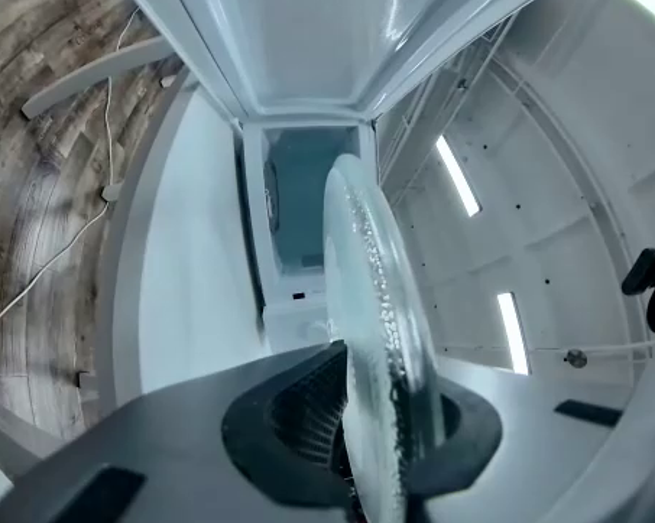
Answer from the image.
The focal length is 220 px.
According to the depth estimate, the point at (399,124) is 313 cm from the camera.
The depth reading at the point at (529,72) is 118 cm.
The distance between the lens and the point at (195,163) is 20 cm.
